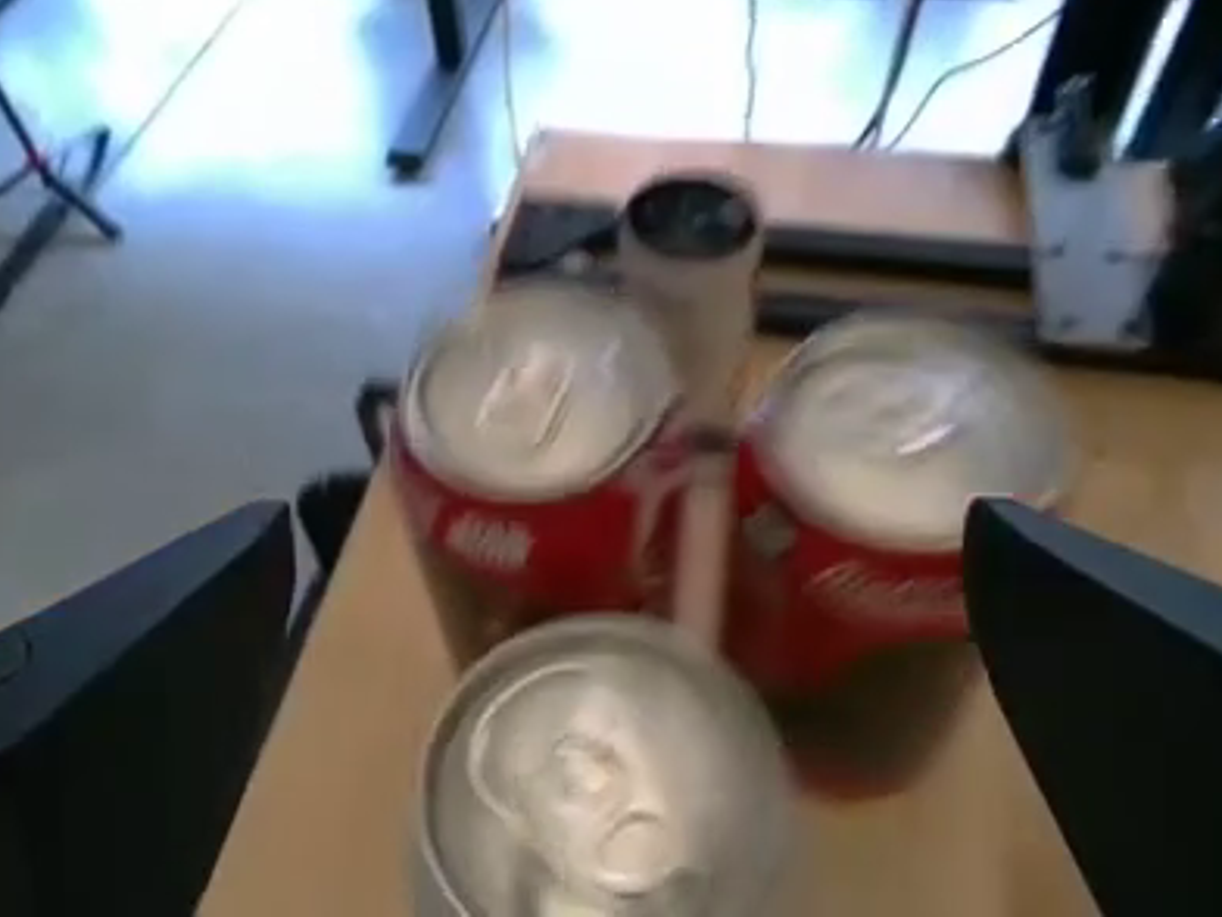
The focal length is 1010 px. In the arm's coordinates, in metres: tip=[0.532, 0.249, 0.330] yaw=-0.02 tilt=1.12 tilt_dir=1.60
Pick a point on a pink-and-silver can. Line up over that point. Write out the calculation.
Pink-and-silver can: pixel (603, 778)
Going straight down, the gripper lands at: (634, 783)
Offset right in the picture ≈ -0.005 m
Offset up in the picture ≈ 0.001 m
Picture right, in the arm's axes = (cos(yaw), sin(yaw)) = (cos(-0.02), sin(-0.02)) = (1.000, -0.020)
Picture up, in the arm's axes = (-sin(yaw), cos(yaw)) = (0.020, 1.000)
Move = offset right × picture right + offset up × picture up = -0.005 × (1.000, -0.020) + 0.001 × (0.020, 1.000) = (-0.005, 0.001) m
Goal = tip + move = (0.532, 0.249) + (-0.005, 0.001) = (0.527, 0.250) m
Length of the move = √((-0.005)² + 0.001²) = 0.005 m
Lined up before the move (within 0.02 m)? 0.005 < 0.02, so yes
